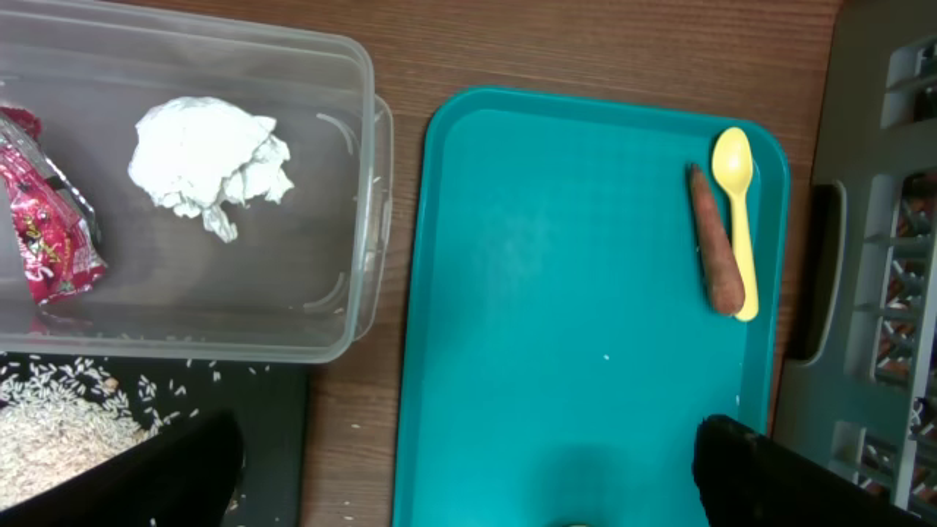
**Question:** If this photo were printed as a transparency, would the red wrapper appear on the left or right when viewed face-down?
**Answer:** right

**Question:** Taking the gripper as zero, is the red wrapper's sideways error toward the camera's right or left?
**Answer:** left

